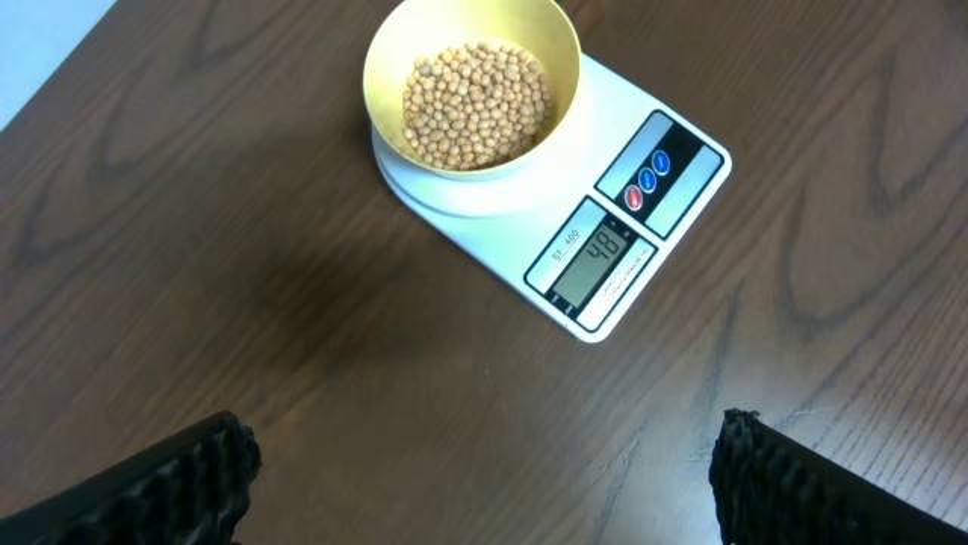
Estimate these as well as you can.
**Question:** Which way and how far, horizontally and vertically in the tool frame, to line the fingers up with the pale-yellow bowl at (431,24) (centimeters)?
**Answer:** left: 3 centimeters, up: 8 centimeters

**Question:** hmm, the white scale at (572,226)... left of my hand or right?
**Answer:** right

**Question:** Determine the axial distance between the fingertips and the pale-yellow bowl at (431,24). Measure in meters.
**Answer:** 0.26 meters

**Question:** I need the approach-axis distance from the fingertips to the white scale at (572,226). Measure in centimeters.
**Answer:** 21 centimeters

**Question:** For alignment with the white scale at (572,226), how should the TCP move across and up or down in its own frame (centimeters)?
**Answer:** right: 5 centimeters, down: 4 centimeters

